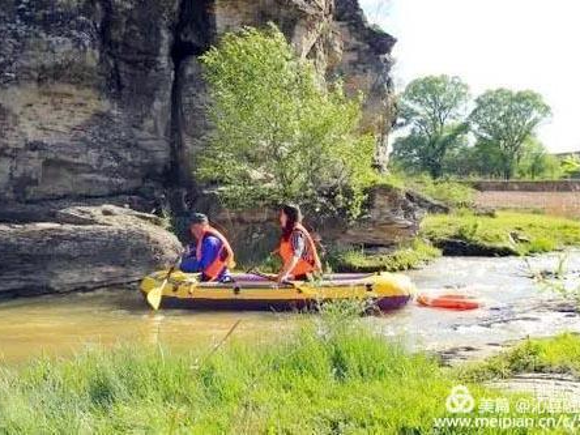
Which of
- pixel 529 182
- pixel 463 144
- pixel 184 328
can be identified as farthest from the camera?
pixel 463 144

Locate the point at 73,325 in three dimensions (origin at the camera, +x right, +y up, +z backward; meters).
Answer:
(-3.01, -1.51, -9.90)

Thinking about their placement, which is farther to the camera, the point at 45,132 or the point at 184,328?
the point at 45,132

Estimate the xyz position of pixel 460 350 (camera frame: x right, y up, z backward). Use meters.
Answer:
(1.56, -1.22, -6.69)

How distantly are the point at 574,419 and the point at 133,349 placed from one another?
324 centimetres

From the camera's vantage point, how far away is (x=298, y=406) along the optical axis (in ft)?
14.4

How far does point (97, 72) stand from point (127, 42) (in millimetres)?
1192

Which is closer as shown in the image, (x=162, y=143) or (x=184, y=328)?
(x=184, y=328)

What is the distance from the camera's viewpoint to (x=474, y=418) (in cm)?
382

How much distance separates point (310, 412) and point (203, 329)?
529 centimetres

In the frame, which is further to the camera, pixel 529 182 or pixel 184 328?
pixel 529 182

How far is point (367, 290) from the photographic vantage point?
411 inches

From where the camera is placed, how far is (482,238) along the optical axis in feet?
67.5

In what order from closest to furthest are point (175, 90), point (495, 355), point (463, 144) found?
point (495, 355) → point (175, 90) → point (463, 144)

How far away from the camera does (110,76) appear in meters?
17.5

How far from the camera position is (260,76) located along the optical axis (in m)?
15.8

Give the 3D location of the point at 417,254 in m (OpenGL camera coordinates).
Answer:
(3.05, -0.88, -17.43)

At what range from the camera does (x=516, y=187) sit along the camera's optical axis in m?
37.1

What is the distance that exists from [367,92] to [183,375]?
21.6 metres

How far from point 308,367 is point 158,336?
413 cm

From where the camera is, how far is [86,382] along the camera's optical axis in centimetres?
499

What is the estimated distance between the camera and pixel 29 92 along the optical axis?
1633 centimetres

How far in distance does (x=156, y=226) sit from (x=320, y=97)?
4.83m
